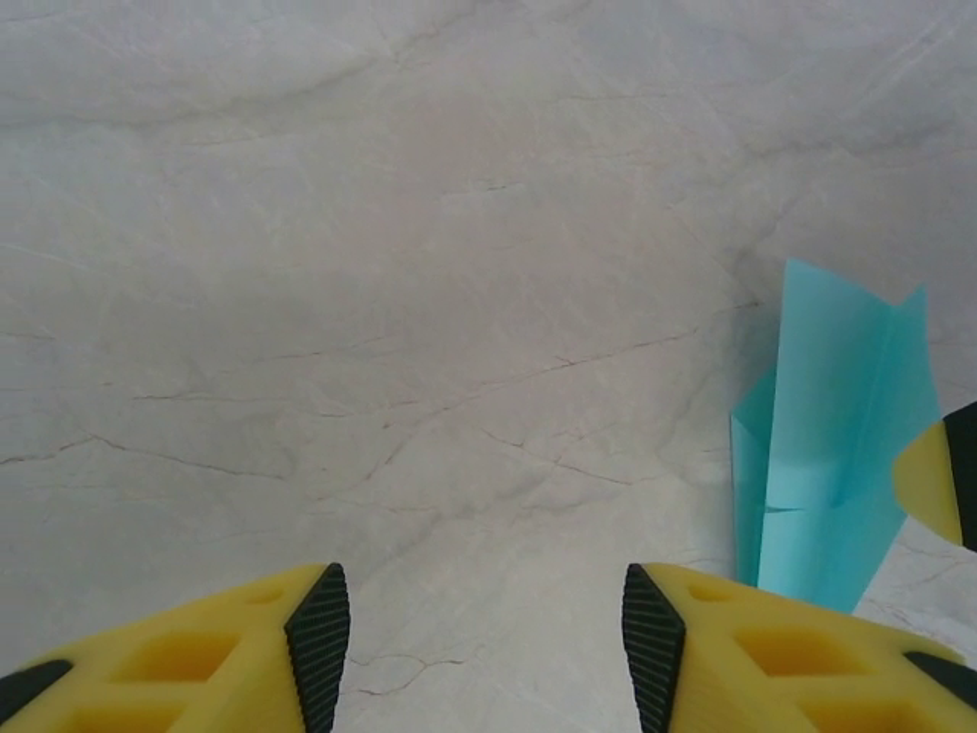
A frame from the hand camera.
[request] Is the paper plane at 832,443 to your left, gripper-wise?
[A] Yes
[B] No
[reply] [B] No
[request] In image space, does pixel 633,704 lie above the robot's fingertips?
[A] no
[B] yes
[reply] [A] no
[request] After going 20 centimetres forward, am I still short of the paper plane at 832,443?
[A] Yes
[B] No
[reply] [B] No
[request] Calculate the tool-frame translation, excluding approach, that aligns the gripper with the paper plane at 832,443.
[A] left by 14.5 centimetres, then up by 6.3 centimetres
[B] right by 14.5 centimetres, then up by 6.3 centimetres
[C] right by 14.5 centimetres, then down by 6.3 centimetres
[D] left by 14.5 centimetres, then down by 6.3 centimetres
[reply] [C] right by 14.5 centimetres, then down by 6.3 centimetres
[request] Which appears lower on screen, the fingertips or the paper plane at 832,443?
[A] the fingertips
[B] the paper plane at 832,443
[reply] [A] the fingertips
